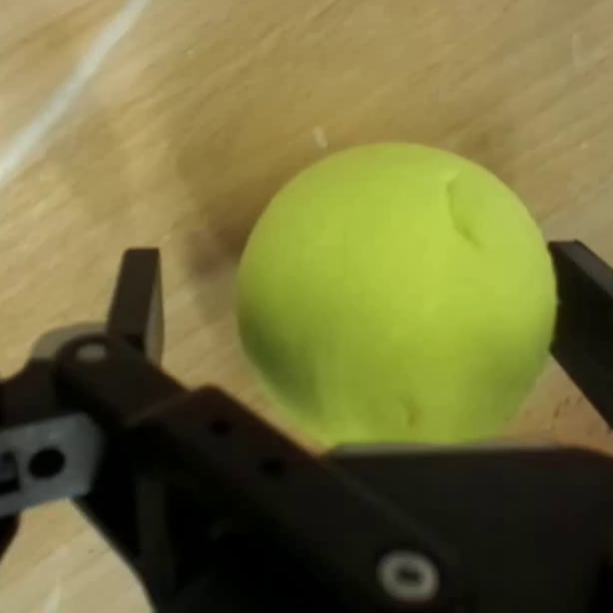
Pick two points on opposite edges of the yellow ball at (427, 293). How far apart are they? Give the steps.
Physical size ~ 5.9 cm
Edge pixels: (236, 295), (557, 292)
Size in pixels = sqrt((557 - 236)**2 + (295 - 292)**2) = 321 px
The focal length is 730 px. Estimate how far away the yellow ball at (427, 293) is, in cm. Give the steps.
Distance from the camera = focal length * physical size / size in pixels = 730 * 5.9 / 321 = 13.4 cm
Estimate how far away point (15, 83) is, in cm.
15.1
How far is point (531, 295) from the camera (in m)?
0.13
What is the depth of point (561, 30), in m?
0.15
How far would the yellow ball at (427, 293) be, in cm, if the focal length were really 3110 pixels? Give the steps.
Distance from the camera = focal length * physical size / size in pixels = 3110 * 5.9 / 321 = 57.2 cm
